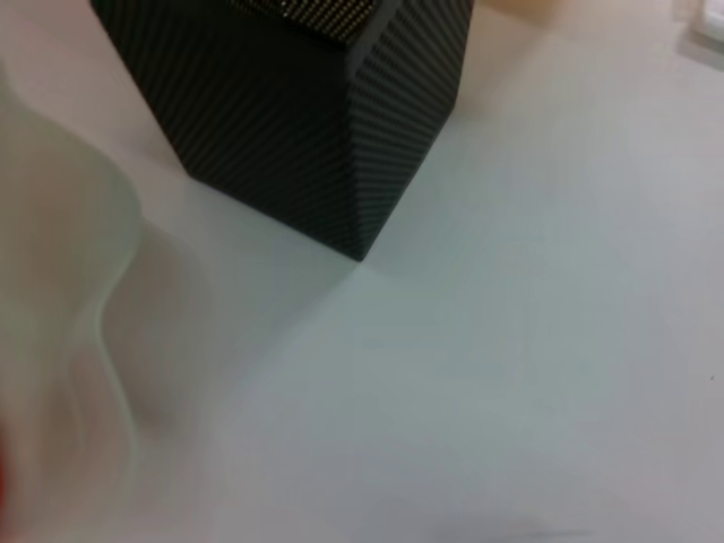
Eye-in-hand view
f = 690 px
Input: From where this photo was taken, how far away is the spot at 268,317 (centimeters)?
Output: The estimated depth of the spot at 268,317 from the camera is 22.5 cm.
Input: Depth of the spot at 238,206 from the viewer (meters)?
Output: In camera coordinates, the spot at 238,206 has a depth of 0.239 m.
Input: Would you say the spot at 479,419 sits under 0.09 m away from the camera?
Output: no
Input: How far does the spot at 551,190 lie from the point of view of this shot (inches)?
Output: The camera sees the spot at 551,190 at a depth of 9.3 in.
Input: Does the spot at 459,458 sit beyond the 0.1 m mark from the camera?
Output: yes
